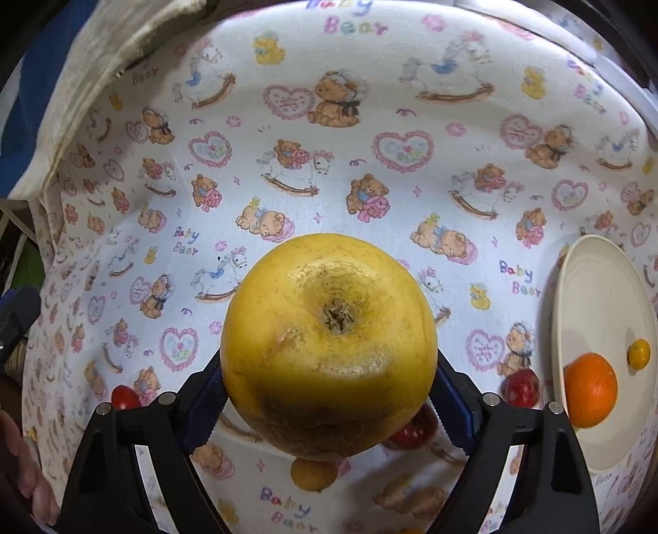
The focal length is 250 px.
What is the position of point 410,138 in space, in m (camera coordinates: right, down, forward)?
(0.046, -0.079, 0.122)

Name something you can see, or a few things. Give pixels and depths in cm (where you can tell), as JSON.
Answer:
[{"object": "small yellow fruit", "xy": [638, 353]}, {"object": "big yellow fruit", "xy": [329, 345], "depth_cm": 7.0}, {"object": "table", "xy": [329, 173], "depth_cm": 15.8}, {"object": "plate", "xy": [584, 296]}, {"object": "red fruit", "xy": [521, 388], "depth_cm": 9.7}]

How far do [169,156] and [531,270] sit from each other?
0.29 meters

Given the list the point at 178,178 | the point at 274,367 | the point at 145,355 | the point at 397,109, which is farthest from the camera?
the point at 178,178

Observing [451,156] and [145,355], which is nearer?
[451,156]

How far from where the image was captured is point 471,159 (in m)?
0.12

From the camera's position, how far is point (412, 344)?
0.241ft

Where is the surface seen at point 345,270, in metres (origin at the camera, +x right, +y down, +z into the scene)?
(0.005, -0.002, 0.081)

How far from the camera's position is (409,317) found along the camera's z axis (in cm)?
7.7

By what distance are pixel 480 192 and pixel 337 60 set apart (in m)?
0.12

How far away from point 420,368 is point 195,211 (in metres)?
0.21

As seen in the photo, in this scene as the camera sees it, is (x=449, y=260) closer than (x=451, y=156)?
No

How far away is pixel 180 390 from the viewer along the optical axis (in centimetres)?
7.2

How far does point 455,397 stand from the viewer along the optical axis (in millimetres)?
72

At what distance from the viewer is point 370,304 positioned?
3.00 inches

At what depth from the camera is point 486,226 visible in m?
0.15

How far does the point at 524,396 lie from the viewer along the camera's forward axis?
9.5 cm

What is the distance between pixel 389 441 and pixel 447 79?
186mm
